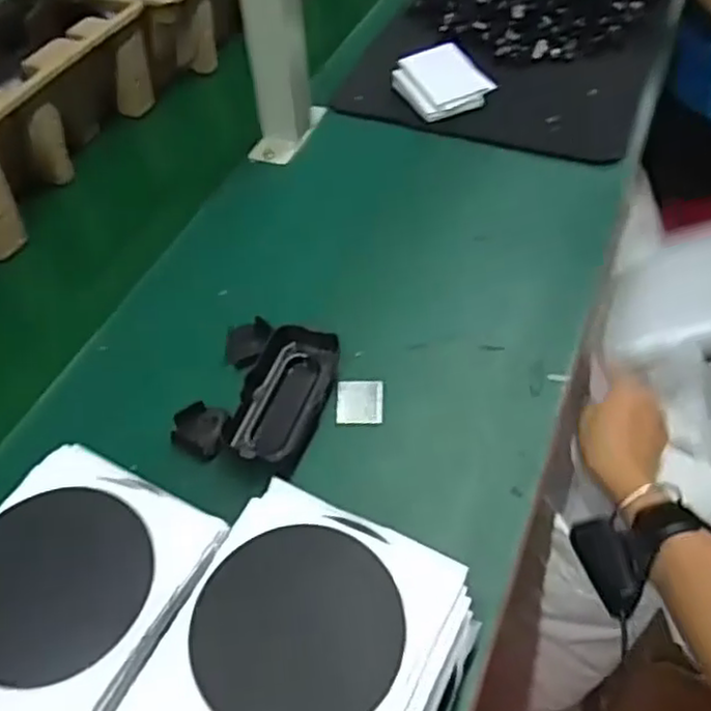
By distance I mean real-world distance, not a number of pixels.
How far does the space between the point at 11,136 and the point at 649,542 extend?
61.8cm

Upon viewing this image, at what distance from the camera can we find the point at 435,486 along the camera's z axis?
1.586ft

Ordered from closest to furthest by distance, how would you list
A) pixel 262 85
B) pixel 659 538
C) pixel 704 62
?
1. pixel 659 538
2. pixel 262 85
3. pixel 704 62

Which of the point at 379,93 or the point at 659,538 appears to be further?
the point at 379,93

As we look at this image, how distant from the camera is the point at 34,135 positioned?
634mm

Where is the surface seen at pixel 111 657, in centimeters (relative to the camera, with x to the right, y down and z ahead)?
(-10.8, 13.3, 31.7)

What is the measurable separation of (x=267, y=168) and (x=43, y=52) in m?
0.220

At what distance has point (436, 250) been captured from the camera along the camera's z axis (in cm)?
59.3

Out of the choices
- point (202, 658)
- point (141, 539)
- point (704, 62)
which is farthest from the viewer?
point (704, 62)

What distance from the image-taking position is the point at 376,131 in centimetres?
70.7

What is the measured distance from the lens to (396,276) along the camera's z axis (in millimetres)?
586

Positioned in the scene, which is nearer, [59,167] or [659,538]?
[659,538]

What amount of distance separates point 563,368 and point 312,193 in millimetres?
286

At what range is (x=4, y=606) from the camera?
0.334 metres

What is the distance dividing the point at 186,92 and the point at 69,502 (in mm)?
580

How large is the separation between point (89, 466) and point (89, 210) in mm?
417

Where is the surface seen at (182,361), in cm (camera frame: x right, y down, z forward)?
(-12.9, 0.4, 53.4)

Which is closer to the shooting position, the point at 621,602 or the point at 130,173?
the point at 621,602

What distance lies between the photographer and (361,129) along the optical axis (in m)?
0.711

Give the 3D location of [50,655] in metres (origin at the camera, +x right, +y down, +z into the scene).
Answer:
(-0.136, 0.133, 0.319)

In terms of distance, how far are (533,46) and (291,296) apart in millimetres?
431

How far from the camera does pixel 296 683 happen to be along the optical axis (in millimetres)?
309

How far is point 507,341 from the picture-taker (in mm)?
528
